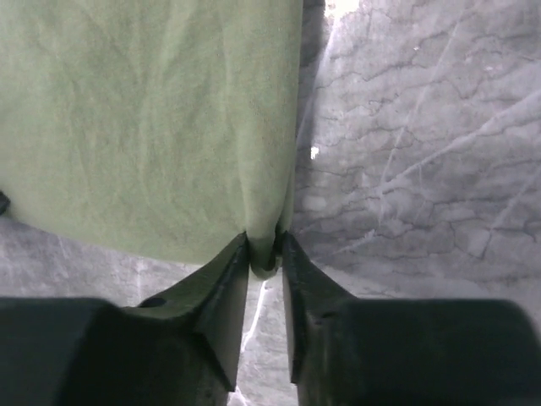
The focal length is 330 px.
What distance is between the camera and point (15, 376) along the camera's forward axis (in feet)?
0.10

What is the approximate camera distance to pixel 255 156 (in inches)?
5.05

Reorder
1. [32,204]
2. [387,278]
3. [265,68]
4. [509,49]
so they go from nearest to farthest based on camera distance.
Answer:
[509,49]
[265,68]
[387,278]
[32,204]

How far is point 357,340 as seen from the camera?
0.104 ft

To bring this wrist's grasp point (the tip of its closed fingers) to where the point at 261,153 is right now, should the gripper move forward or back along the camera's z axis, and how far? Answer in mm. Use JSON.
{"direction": "back", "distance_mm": 22}

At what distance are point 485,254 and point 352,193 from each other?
0.05 m

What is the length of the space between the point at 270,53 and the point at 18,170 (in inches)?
7.38

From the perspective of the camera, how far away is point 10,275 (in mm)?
294

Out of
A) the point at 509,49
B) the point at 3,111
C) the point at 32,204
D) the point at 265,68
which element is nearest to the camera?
the point at 509,49

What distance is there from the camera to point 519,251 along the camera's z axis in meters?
0.11

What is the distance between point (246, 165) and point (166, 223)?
62mm

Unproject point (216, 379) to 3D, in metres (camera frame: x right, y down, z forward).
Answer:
(-0.015, 0.043, 0.080)

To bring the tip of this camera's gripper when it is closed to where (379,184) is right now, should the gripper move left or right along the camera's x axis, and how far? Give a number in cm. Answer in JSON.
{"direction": "right", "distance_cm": 4.3}

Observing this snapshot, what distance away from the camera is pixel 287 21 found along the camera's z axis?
108 millimetres

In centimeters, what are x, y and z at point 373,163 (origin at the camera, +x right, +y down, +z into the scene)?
(3.5, -1.4, 12.1)

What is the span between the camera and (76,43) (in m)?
0.14

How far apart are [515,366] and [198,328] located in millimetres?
49

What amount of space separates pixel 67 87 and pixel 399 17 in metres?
0.15

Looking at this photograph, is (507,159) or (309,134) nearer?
(507,159)

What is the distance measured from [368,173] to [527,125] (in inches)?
1.94

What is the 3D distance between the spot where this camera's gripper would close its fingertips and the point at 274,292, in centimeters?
3.4

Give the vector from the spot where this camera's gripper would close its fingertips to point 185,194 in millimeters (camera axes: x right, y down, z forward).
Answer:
(-37, -21, 5)

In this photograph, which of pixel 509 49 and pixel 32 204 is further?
pixel 32 204

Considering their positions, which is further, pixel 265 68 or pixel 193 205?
pixel 193 205

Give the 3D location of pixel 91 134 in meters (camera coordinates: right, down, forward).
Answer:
(-0.094, -0.033, 0.166)

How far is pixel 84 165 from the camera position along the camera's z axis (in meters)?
0.18

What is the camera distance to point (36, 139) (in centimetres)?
18.5
